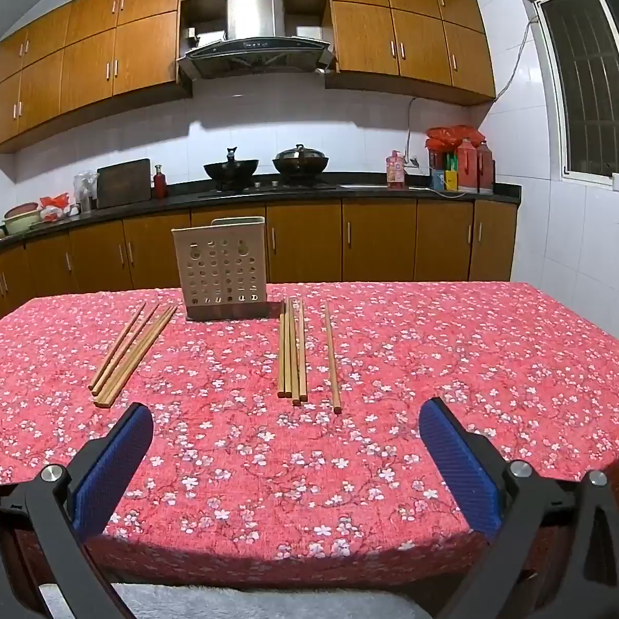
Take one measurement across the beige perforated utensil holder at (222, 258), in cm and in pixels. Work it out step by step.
Physical size ~ 12.7 cm
Edge pixels: (178, 271), (265, 266)
Size in the image = sqrt((265 - 178)**2 + (271 - 266)**2) = 87 px
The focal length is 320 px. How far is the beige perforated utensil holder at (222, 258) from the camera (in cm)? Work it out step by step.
Distance from the camera = focal length * physical size / size in the image = 320 * 12.7 / 87 = 46.7 cm
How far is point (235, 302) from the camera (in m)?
0.474
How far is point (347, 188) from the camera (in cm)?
155.8
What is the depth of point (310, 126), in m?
1.839
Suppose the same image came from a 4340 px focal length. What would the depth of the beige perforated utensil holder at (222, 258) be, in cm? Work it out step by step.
Distance from the camera = focal length * physical size / size in the image = 4340 * 12.7 / 87 = 633.5 cm
